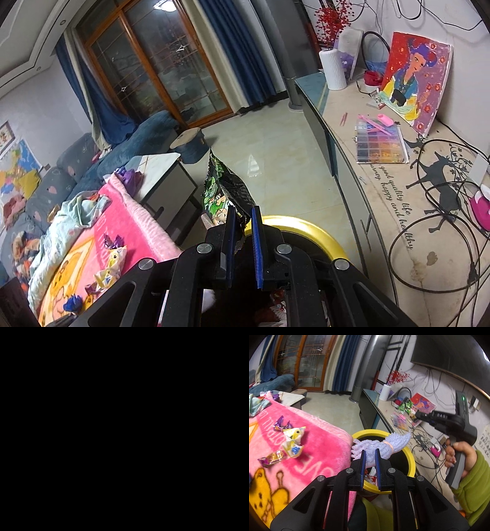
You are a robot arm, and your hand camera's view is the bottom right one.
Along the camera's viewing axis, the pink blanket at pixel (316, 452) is 0.191 meters out.
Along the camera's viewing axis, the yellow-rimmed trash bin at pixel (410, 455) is 0.350 meters out.
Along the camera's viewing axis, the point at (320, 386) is 1.892 meters out.
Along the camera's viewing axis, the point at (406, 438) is 0.188 meters out.
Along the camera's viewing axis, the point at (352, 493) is 0.193 meters out.
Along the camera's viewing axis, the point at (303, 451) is 0.179 meters out.
